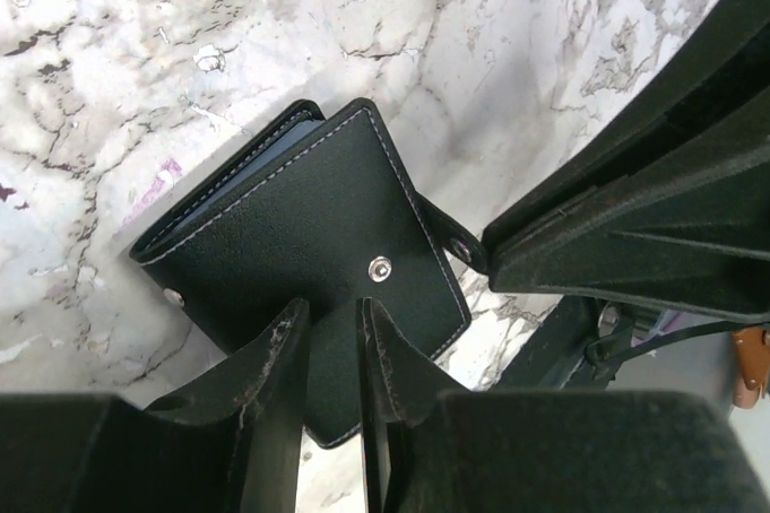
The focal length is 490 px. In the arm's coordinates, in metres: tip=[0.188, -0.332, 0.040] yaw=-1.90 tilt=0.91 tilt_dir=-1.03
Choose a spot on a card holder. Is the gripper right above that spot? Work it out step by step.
Card holder: at (310, 225)
Going straight down, the gripper lands at: (287, 288)
Offset right in the picture ≈ -0.003 m
Offset up in the picture ≈ 0.025 m
Picture right, in the arm's axes = (cos(yaw), sin(yaw)) = (cos(-1.90), sin(-1.90)) = (-0.323, -0.946)
Picture up, in the arm's axes = (-sin(yaw), cos(yaw)) = (0.946, -0.323)
Move = offset right × picture right + offset up × picture up = -0.003 × (-0.323, -0.946) + 0.025 × (0.946, -0.323) = (0.025, -0.005) m
New position = tip + move = (0.188, -0.332) + (0.025, -0.005) = (0.213, -0.337) m
Length of the move = √(0.025² + (-0.005)²) = 0.025 m
Lined up (within 0.02 m)? 0.025 ≥ 0.02, so no
